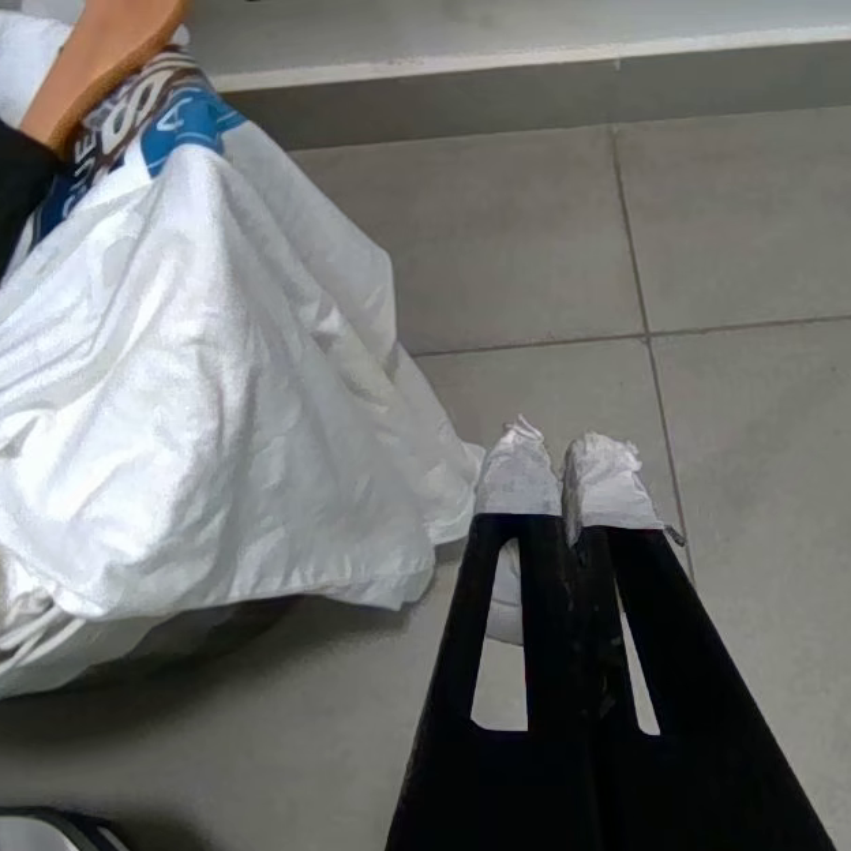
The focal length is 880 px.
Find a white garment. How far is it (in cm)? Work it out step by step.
Position in the image: (184, 452)
Edges: (77, 201), (151, 618)
Span in pixels = sqrt((151 - 77)**2 + (618 - 201)**2) = 424 px
True span ~ 18.0 cm
Distance = focal length * true span / span in pixels = 880 * 18.0 / 424 = 37.4 cm
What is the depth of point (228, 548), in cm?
41.1
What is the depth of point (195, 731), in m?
0.679
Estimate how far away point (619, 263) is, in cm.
81.9
